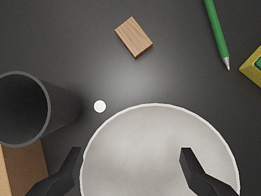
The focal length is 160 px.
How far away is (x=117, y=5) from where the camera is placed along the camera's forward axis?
0.246m

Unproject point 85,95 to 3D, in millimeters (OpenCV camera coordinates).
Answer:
(-72, -4, 246)

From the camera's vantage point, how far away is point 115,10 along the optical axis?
24.6 cm

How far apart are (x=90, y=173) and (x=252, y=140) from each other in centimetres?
23.1

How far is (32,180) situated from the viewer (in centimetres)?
21.3

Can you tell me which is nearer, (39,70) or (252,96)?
(252,96)

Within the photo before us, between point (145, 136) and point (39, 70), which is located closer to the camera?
point (145, 136)

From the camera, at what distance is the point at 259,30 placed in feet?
0.752

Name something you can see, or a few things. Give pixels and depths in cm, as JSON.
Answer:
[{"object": "pen", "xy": [217, 32], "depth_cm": 22.4}, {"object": "bowl", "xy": [152, 153], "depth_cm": 23.2}, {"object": "block", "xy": [134, 38], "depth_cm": 22.4}, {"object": "coin", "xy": [99, 106], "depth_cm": 24.1}, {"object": "cup", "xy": [25, 108], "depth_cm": 19.8}]

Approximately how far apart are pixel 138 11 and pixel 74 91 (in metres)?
0.161

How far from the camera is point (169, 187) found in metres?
0.229

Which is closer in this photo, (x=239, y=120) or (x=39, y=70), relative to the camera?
(x=239, y=120)

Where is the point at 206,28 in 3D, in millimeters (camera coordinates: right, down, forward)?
(112, -103, 235)

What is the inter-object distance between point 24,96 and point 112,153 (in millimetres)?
141

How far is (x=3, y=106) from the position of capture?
170 mm

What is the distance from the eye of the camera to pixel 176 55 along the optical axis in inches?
9.33

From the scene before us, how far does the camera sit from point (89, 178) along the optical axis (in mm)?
202

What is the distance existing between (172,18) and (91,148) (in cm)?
22.0
